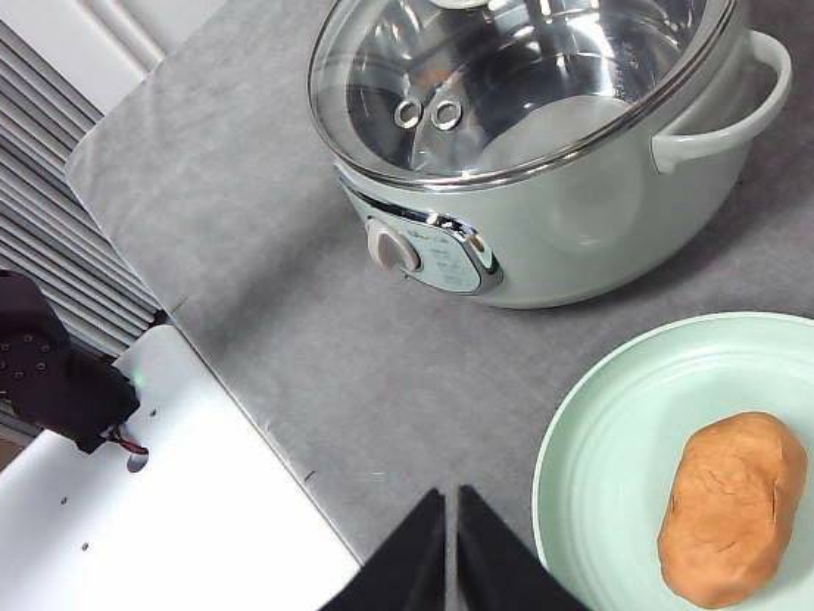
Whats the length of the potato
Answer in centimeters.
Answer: Around 9.0 cm, longest side.
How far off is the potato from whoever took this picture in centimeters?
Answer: 28.9 cm or so.
